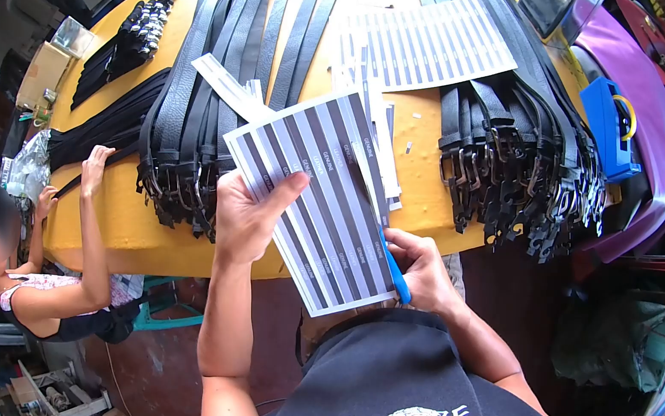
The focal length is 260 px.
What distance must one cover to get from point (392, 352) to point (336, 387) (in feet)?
0.363

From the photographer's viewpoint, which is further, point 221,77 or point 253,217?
point 221,77

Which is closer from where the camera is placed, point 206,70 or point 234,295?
point 234,295

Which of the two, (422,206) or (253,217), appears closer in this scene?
(253,217)

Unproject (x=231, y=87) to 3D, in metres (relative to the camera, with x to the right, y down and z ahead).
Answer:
(-0.189, -0.226, 0.430)

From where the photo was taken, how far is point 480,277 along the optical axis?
110.4cm

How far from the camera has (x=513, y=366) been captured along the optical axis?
0.272 metres

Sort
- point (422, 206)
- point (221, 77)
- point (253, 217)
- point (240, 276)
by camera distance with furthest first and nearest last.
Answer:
point (221, 77) → point (422, 206) → point (240, 276) → point (253, 217)

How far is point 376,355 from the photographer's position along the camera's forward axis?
363 mm

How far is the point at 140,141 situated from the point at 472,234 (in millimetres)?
607

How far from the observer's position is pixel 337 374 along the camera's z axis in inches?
13.03

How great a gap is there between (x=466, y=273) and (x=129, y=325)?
4.954 feet

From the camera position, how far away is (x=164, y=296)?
130.7cm

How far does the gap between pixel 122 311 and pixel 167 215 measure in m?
0.551

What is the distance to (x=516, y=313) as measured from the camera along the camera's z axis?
113.0 centimetres

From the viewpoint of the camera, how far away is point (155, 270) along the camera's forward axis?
0.501 meters

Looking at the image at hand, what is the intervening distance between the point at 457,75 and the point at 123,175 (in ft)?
2.501

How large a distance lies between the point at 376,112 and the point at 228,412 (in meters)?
0.477

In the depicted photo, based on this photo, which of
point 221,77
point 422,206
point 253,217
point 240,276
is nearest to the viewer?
point 253,217

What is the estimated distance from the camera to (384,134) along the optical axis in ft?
1.324

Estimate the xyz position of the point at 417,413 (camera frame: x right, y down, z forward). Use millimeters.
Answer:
(94, 226, 212)

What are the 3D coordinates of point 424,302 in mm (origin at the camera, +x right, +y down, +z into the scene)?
(101, 104, 265)

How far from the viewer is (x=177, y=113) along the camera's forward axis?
39.6 centimetres
